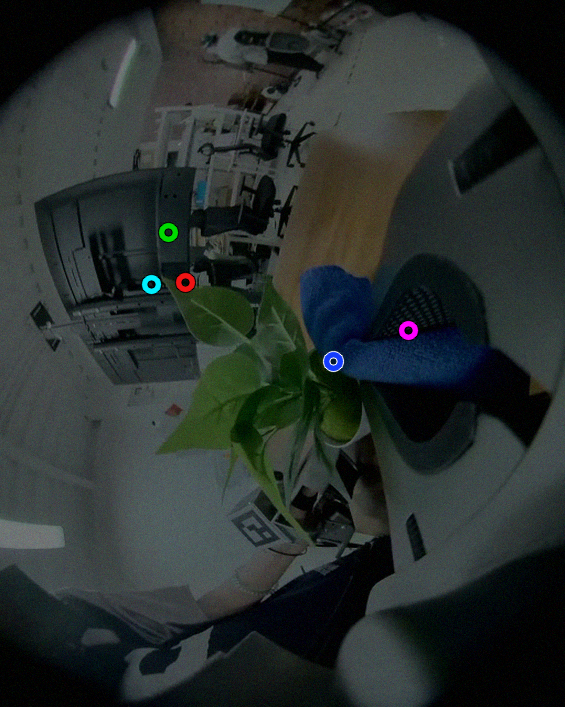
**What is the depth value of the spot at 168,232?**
Around 431 millimeters.

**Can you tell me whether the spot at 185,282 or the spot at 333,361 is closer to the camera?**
The spot at 333,361.

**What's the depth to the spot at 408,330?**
Around 82 millimeters.

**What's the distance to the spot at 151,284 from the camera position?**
Around 550 millimeters.

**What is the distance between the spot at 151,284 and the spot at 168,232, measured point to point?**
Around 230 millimeters.

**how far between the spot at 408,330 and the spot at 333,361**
Around 49 millimeters.

